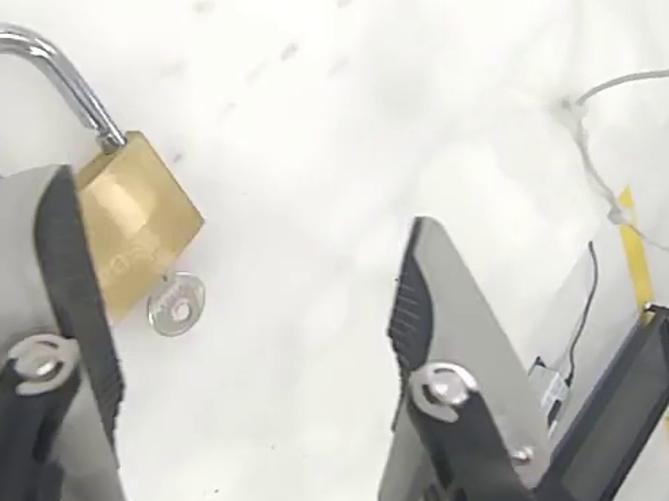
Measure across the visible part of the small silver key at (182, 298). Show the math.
Real size ≈ 2.0 cm
Opposite edges: (156, 332), (199, 278)
Apparent size = √((199 - 156)² + (332 - 278)²) = 69 px
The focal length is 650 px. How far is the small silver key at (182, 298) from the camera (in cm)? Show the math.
Depth = focal length × real size / apparent size = 650 × 2.0 / 69 = 18.8 cm
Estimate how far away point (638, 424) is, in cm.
201.0
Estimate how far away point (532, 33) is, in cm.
29.5
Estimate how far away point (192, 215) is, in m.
0.179
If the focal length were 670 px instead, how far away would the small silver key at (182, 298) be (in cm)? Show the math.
Depth = focal length × real size / apparent size = 670 × 2.0 / 69 = 19.4 cm
